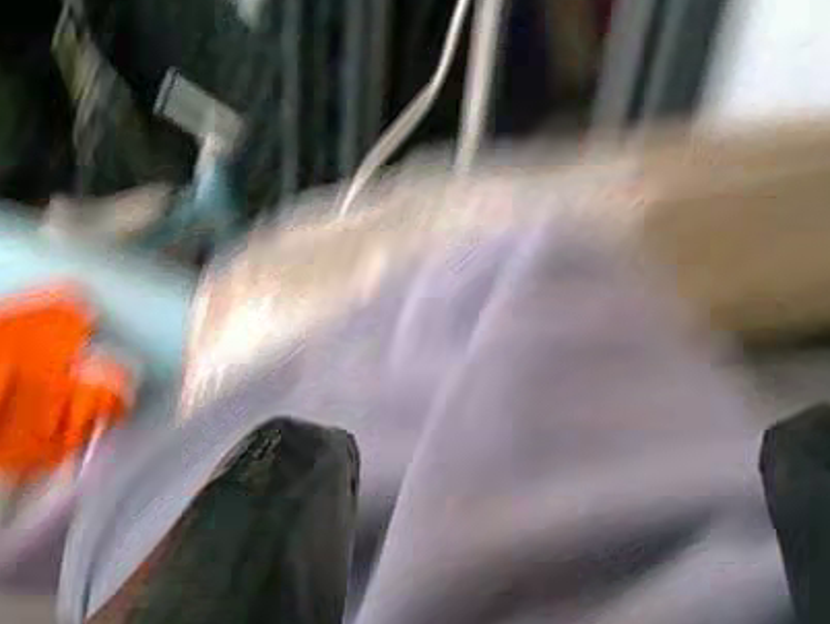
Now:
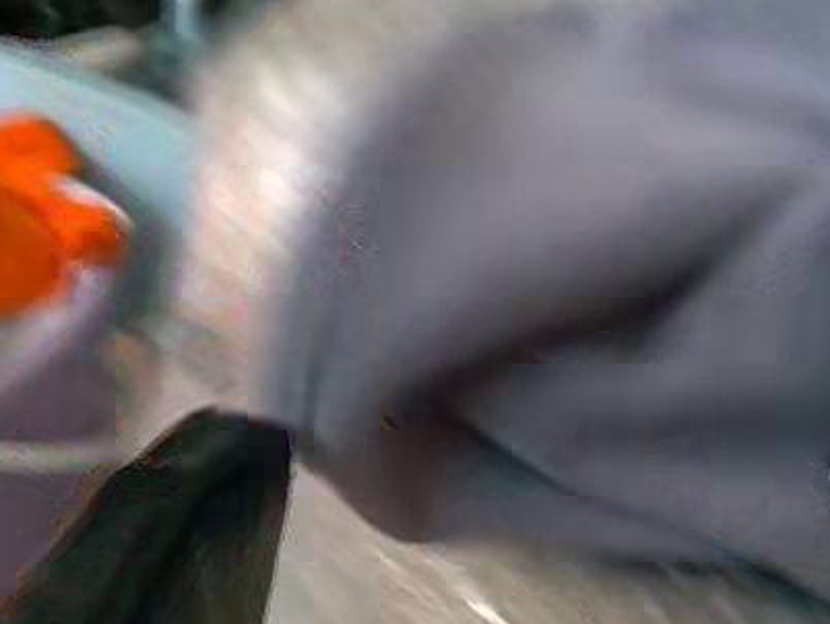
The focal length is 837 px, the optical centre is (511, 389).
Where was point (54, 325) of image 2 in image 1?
[65, 487]
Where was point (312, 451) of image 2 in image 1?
on the gripper
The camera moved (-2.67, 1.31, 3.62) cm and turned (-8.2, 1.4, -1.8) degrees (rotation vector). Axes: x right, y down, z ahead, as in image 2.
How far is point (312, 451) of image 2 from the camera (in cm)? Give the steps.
Match in image 1: it moves with the camera, so can't triangulate
Estimated depth ≈ 10.6 cm
